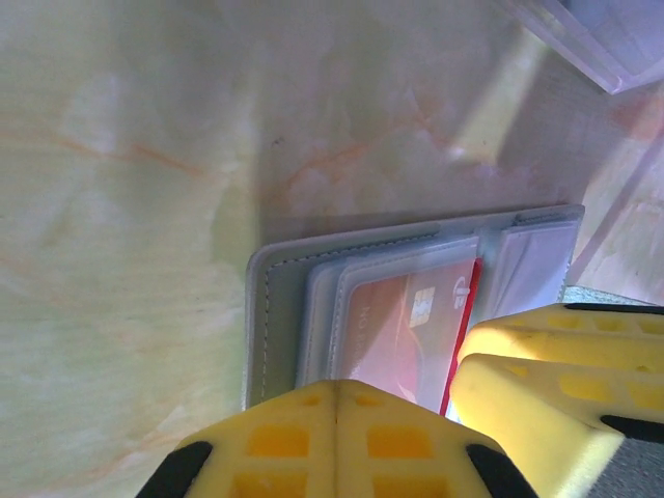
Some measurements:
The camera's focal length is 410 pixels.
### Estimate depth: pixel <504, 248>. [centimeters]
~13.0 centimeters

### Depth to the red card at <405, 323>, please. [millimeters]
~108 millimeters

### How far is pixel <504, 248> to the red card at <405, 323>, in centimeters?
~4.7 centimeters

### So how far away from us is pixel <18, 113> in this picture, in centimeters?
~5.3 centimeters

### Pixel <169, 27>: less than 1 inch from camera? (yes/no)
no

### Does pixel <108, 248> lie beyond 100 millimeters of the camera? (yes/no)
no

